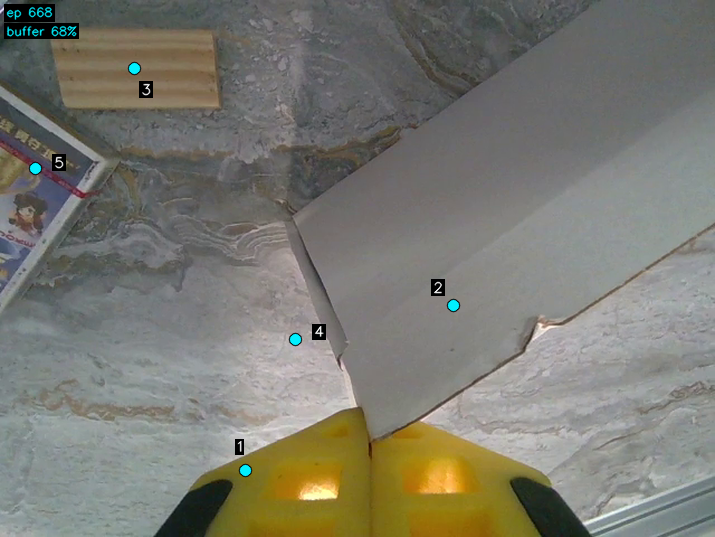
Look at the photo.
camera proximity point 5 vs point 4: point 5
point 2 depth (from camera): 3.9 inches
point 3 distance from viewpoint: 6.8 inches
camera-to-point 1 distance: 2.6 inches
